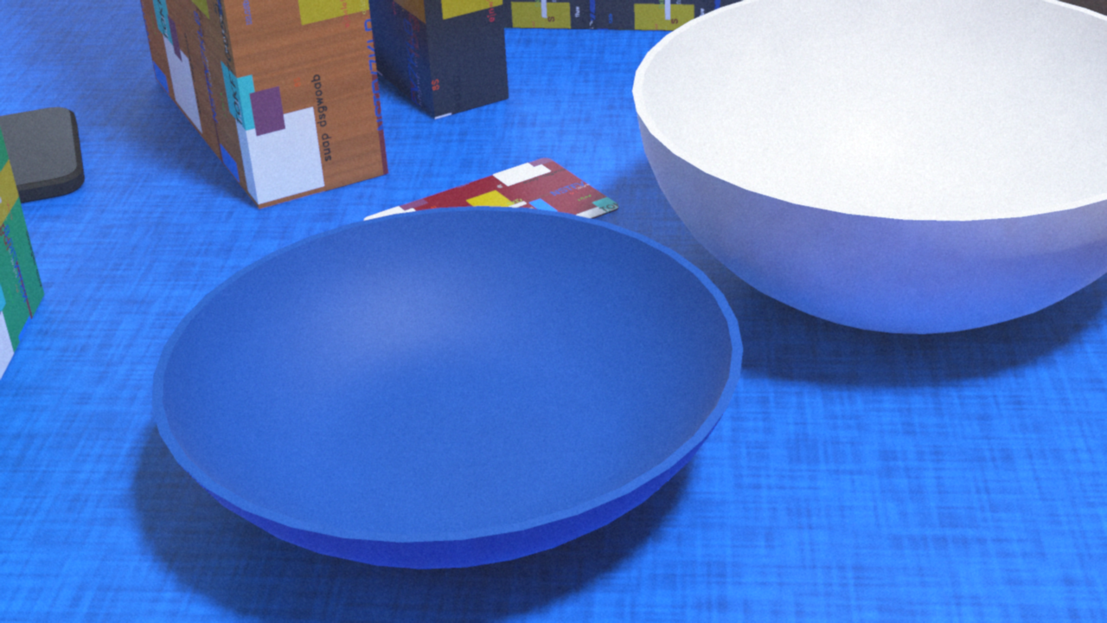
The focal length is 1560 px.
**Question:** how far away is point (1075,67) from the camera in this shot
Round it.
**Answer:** 0.57 m.

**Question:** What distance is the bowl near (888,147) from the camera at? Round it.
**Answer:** 0.60 m.

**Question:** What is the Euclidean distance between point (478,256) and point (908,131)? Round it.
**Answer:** 0.19 m.

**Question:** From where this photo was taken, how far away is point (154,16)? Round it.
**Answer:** 0.69 m.

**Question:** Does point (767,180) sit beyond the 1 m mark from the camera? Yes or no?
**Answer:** No.

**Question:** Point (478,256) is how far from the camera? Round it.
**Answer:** 0.53 m.

